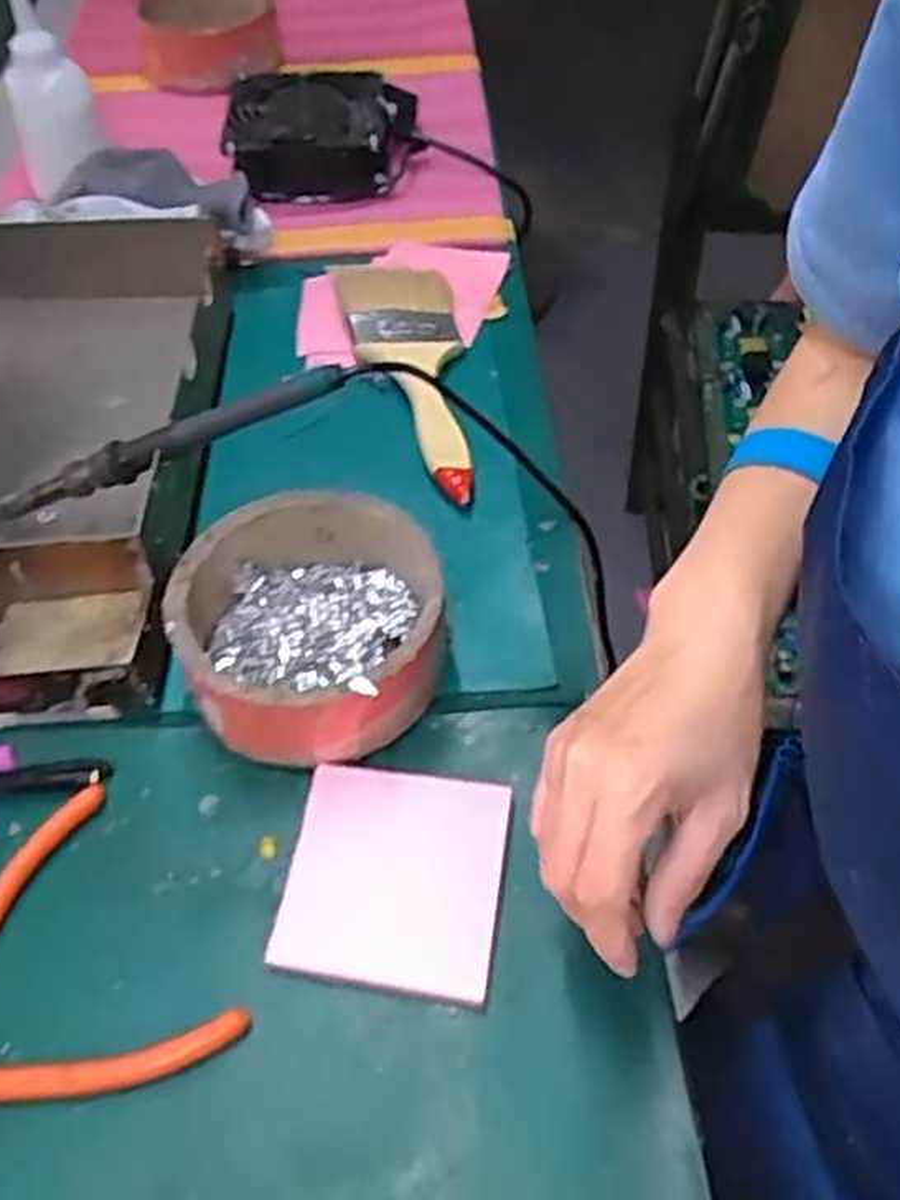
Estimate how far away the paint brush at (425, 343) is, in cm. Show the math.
Edge pixels: (387, 267), (459, 508)
True size parallel to the image plane ≈ 15.4 cm
Apparent size = √((459 − 387)² + (508 − 267)²) = 252 px
Focal length ≈ 1040 px
Distance from the camera = focal length × true size / apparent size = 1040 × 15.4 / 252 = 63.6 cm
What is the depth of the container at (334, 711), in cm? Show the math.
Edge pixels: (163, 629), (446, 629)
True size parallel to the image plane ≈ 13.2 cm
Apparent size = 446 − 163 = 283 px
Distance from the camera = focal length × true size / apparent size = 1040 × 13.2 / 283 = 48.5 cm
